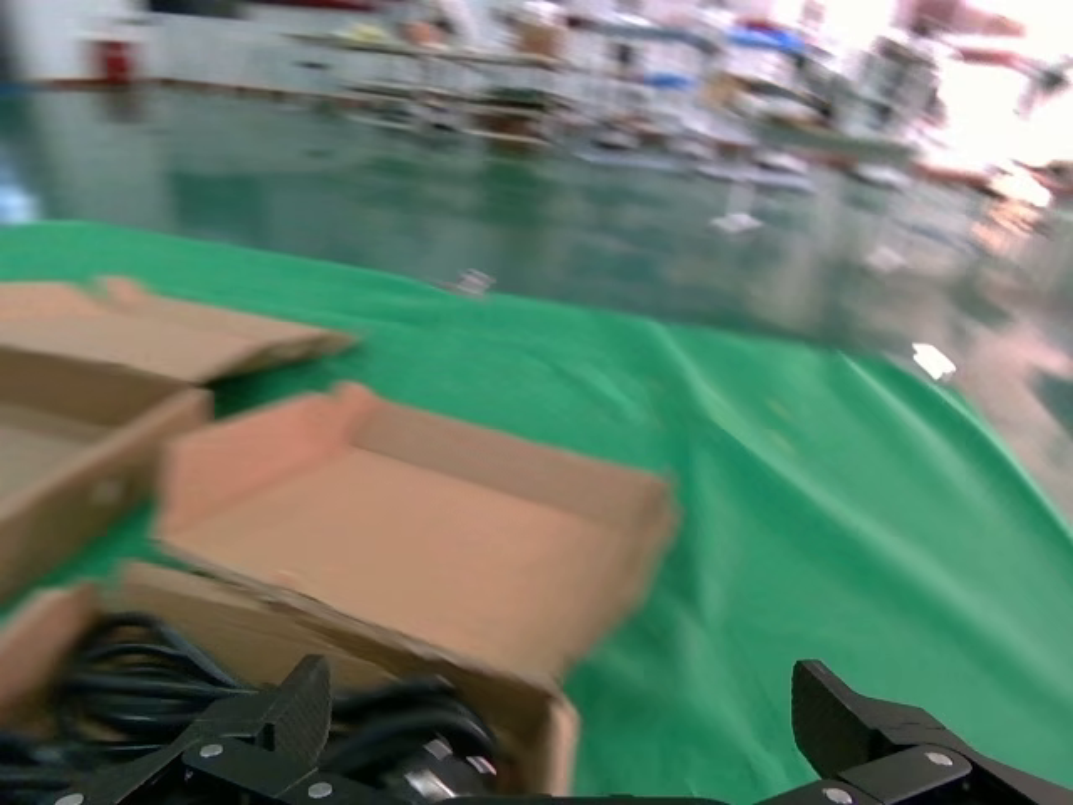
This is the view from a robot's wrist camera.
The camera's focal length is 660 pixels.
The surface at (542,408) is 0.0 cm above the work surface.
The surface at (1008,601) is 0.0 cm above the work surface.
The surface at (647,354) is 3.0 cm above the work surface.
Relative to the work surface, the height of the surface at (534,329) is 2.5 cm.
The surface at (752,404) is 2.5 cm above the work surface.
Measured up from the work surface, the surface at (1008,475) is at 3.0 cm.
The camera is 19.9 cm above the work surface.
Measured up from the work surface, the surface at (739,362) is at 4.0 cm.
